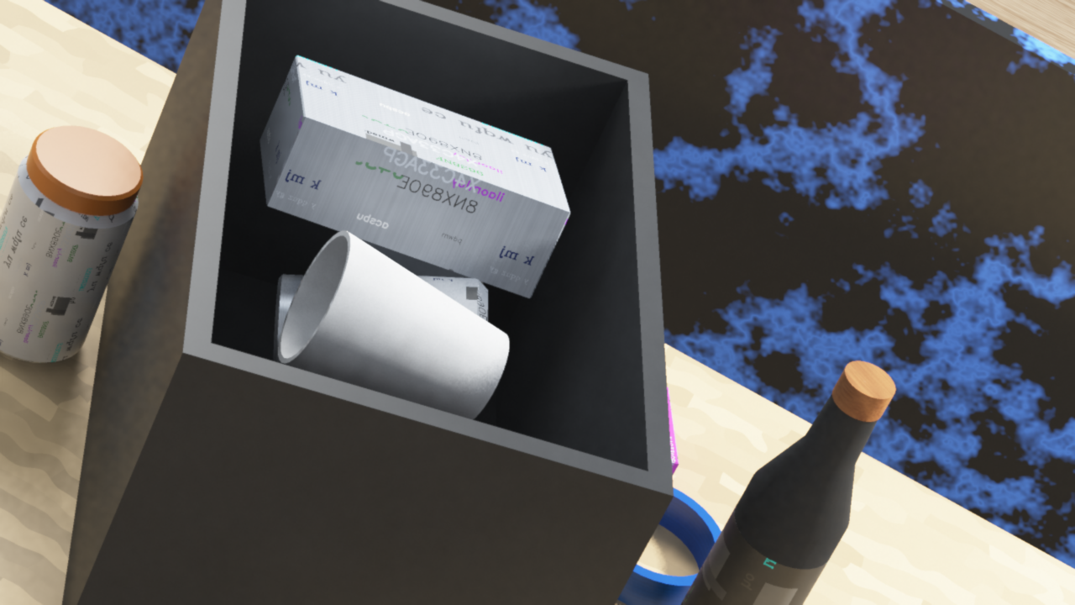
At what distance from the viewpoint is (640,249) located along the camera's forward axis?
1940 mm

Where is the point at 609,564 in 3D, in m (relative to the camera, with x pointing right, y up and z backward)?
(0.037, -0.134, -1.811)

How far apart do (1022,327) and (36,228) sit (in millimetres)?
759

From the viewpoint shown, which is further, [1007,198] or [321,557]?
[1007,198]

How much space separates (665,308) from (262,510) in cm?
75.4

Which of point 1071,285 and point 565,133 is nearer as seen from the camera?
point 565,133

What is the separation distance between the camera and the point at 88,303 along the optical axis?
2.003 metres

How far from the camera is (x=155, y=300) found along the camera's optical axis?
6.150 ft

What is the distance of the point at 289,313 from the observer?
1.899m

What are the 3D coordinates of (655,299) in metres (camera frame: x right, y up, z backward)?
(0.064, 0.002, -1.909)

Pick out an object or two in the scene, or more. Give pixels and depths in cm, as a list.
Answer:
- bottle (796, 503): 193.1 cm
- box (412, 177): 193.1 cm

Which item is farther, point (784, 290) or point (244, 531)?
point (784, 290)

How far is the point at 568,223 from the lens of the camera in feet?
6.909

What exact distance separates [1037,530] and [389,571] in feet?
2.613

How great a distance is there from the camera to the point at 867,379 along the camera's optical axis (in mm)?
1907

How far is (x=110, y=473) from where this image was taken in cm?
184.7

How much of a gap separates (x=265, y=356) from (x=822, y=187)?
1.584 ft

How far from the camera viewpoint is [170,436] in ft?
5.760
